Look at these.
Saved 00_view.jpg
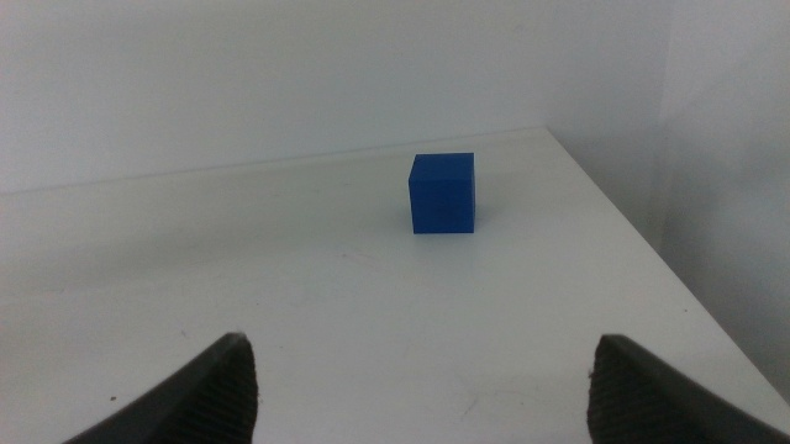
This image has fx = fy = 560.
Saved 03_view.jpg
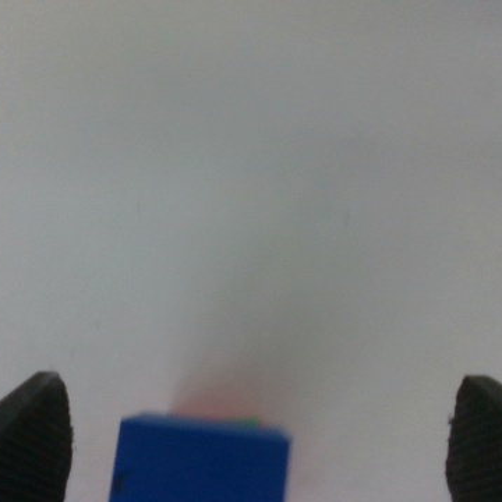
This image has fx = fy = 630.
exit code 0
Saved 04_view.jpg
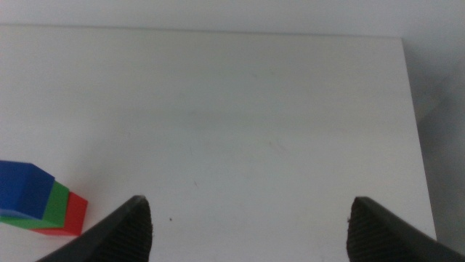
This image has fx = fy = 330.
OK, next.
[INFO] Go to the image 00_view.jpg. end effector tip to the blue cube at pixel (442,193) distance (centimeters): 32.0
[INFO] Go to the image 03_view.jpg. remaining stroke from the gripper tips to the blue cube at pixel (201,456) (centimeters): 7.1
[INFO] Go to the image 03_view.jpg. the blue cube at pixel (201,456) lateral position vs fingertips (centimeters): 1.3 left
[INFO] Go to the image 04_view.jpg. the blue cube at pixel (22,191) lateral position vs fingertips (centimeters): 22.3 left
